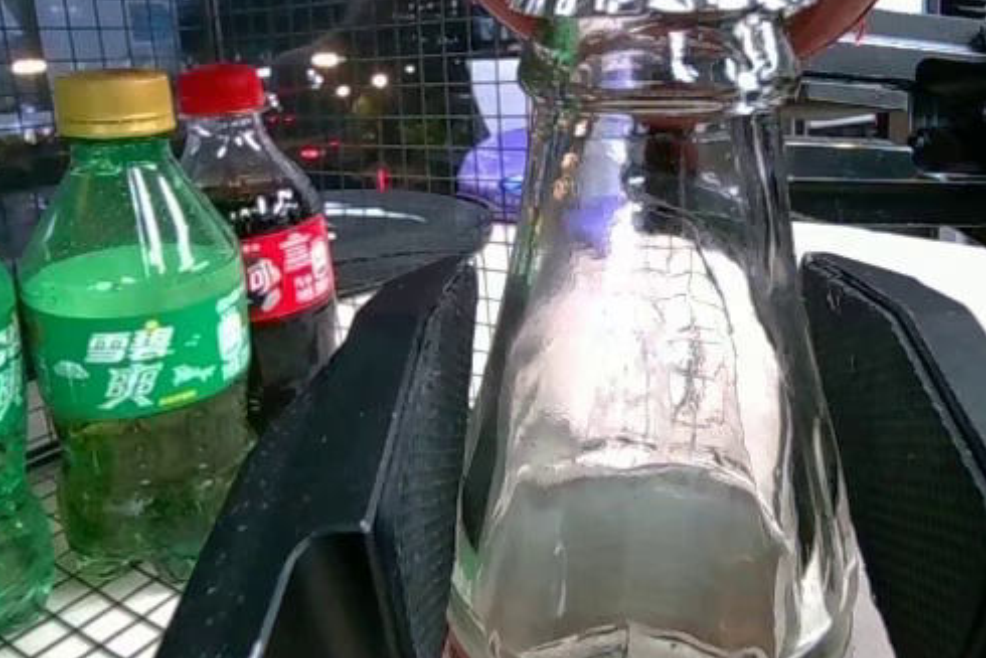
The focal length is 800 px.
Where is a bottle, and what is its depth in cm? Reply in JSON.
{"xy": [133, 296], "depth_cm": 22.4}
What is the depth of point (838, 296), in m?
0.092
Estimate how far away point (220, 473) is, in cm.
25.5
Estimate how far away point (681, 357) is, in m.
0.085
